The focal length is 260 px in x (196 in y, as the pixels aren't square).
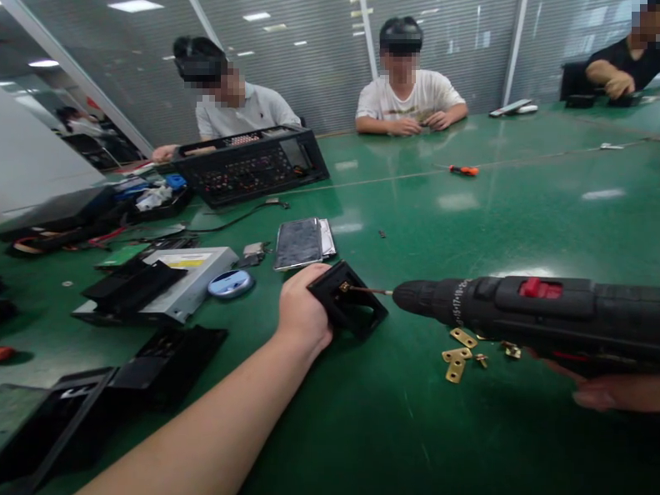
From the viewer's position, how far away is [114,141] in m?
6.442

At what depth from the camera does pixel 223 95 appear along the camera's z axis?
130.4 centimetres

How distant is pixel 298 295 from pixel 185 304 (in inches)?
9.07

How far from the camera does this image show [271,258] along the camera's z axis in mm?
500

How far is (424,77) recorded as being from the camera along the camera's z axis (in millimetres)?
1225

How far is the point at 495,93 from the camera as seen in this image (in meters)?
2.169

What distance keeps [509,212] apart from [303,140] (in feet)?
1.863

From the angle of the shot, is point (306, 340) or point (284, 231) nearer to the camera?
point (306, 340)

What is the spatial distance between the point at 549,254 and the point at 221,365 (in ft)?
1.545

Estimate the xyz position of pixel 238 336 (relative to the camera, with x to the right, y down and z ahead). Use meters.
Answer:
(-0.115, 0.154, 0.363)

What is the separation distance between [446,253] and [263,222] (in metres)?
0.476

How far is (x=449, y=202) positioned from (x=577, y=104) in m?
1.139

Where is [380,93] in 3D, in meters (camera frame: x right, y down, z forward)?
(0.259, -1.045, 1.301)

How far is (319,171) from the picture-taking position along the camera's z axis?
32.38 inches

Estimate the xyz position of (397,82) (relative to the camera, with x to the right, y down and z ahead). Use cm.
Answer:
(33.1, -106.7, 122.9)

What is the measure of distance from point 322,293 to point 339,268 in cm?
3.9

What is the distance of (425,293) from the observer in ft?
0.597

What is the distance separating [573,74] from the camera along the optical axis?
1.238 meters

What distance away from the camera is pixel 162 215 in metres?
0.822
